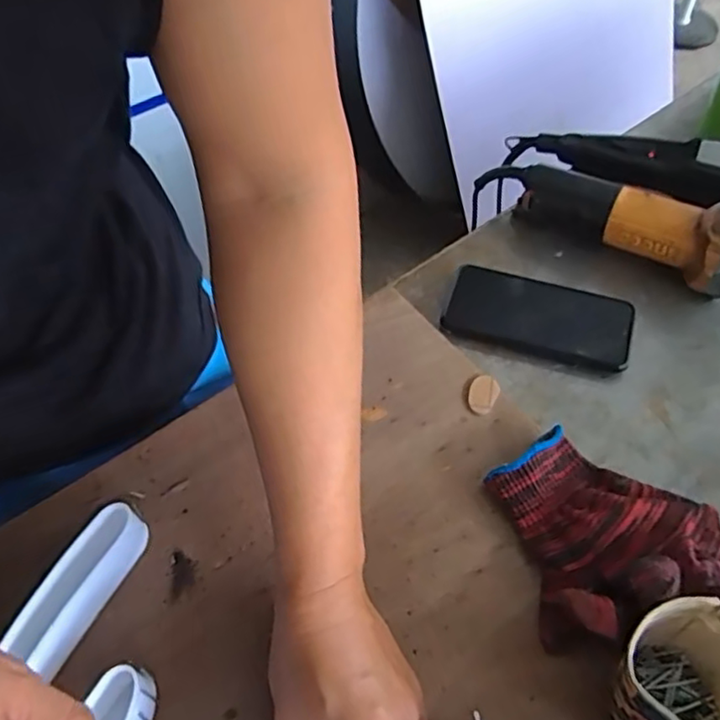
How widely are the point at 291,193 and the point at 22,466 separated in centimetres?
34.7

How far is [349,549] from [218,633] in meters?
0.12

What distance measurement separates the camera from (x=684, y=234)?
55.6 centimetres

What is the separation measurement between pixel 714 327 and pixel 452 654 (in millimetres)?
380

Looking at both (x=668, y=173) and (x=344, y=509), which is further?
(x=668, y=173)

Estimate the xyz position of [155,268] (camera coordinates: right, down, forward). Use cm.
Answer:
(-15.4, -7.0, 49.0)

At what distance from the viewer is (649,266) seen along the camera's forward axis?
59.9 centimetres

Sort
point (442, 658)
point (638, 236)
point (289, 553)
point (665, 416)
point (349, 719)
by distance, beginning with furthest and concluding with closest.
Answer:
point (638, 236), point (665, 416), point (442, 658), point (289, 553), point (349, 719)

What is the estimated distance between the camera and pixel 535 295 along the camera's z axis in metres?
0.59

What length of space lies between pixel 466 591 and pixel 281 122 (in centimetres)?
32.2

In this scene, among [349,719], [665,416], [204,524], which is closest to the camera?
[349,719]

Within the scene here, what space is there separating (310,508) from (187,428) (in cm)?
19.0

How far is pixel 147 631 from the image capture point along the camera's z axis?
0.43 m

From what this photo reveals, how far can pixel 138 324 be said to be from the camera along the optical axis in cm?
48.5

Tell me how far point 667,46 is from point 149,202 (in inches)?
65.91

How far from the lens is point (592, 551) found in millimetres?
424

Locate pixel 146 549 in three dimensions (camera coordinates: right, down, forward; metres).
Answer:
(-0.148, 0.131, 0.459)

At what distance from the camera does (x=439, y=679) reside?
1.336 feet

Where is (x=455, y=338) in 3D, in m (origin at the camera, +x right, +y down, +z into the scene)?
(0.086, -0.019, 0.564)

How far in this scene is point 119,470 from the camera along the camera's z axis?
497 millimetres

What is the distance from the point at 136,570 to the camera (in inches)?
17.71

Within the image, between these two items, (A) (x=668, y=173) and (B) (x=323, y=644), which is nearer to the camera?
(B) (x=323, y=644)

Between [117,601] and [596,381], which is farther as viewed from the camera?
[596,381]
